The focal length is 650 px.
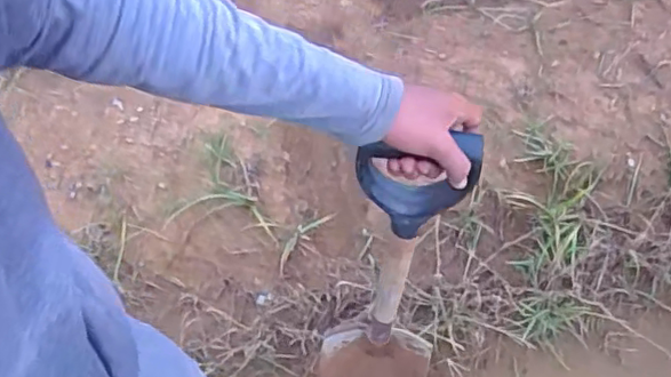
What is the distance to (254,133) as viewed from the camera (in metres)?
1.479

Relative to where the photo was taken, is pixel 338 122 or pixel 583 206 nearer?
pixel 338 122

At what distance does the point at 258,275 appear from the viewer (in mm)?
1458

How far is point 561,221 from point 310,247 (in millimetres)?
574

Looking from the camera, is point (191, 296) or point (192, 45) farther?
point (191, 296)

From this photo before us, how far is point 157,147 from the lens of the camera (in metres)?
1.485

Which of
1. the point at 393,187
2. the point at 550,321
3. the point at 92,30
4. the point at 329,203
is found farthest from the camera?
the point at 329,203

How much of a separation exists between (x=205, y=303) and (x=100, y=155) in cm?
40.5

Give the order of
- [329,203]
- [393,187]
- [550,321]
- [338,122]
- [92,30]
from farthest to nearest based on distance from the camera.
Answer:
1. [329,203]
2. [550,321]
3. [393,187]
4. [338,122]
5. [92,30]

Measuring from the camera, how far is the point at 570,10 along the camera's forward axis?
1683mm

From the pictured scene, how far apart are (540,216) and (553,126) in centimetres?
21.1

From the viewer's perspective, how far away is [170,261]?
1.449m

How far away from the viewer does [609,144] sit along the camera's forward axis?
1.449m

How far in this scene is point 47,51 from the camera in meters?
0.470

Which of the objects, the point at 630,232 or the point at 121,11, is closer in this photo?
the point at 121,11

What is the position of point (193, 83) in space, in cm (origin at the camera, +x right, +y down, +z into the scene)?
(-10.3, -7.6, 50.4)

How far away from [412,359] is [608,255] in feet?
1.719

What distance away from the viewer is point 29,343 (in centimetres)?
34.4

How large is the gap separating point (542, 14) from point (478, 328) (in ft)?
2.758

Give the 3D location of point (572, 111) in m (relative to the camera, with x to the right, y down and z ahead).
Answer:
(0.555, -0.180, 1.483)

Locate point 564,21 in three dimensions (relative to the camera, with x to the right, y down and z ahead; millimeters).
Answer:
(587, -426, 1644)

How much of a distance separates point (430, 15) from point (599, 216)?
681 mm

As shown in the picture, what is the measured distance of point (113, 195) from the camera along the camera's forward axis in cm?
143.4
